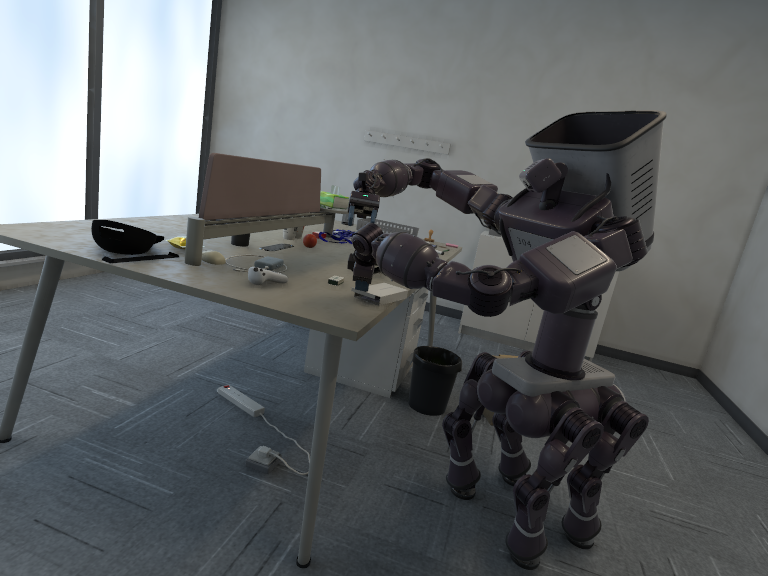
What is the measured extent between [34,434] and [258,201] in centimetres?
116.8

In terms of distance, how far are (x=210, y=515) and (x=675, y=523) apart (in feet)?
5.742

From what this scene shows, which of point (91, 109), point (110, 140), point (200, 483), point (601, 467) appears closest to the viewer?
point (601, 467)

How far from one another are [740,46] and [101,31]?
4355 mm

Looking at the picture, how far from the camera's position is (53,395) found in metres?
1.953

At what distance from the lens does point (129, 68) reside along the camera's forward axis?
3.528 m

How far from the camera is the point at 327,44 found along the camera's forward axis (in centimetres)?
401.5

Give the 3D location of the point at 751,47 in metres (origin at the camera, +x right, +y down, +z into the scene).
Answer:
(2.505, -1.639, 3.203)

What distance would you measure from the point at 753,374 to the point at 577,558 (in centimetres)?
216.5

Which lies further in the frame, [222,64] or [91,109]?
[222,64]

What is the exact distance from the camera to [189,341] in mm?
2699

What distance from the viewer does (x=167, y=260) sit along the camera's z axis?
4.764 feet

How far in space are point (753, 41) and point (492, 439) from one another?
10.703 ft

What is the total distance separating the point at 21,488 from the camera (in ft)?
4.757

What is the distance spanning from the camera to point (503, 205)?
4.795 ft

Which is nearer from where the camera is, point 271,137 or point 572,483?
point 572,483

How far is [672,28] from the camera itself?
330.9 centimetres

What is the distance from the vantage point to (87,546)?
1.294 meters

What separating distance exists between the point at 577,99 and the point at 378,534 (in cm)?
335.9

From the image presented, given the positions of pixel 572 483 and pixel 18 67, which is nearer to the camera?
pixel 572 483

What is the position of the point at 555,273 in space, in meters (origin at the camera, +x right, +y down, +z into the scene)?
(0.382, -0.032, 1.046)

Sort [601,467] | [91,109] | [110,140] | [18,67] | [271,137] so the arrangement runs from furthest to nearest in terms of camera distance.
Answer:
[271,137]
[110,140]
[91,109]
[18,67]
[601,467]

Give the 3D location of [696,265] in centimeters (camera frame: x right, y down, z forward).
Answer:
(235.1, -16.9, 353.6)
